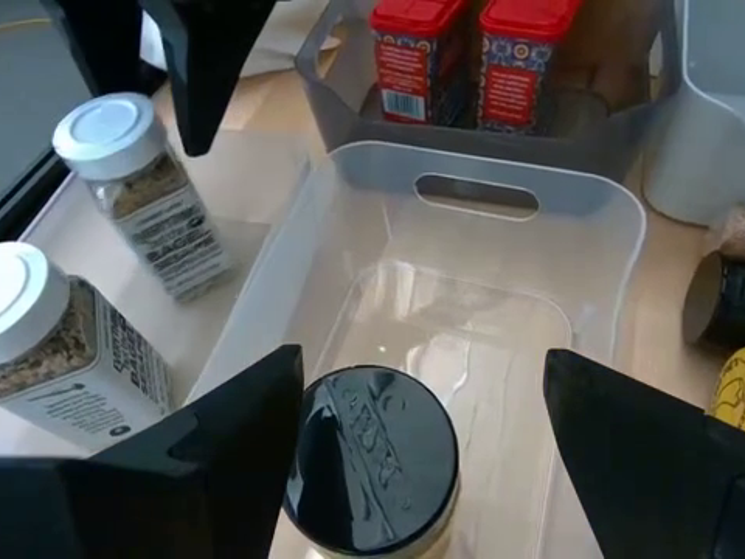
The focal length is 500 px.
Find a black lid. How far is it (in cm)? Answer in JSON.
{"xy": [731, 295], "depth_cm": 21.3}
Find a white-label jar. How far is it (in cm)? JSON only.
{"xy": [14, 319], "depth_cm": 16.2}
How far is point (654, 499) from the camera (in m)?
0.070
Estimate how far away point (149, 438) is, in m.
0.066
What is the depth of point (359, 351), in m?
0.261
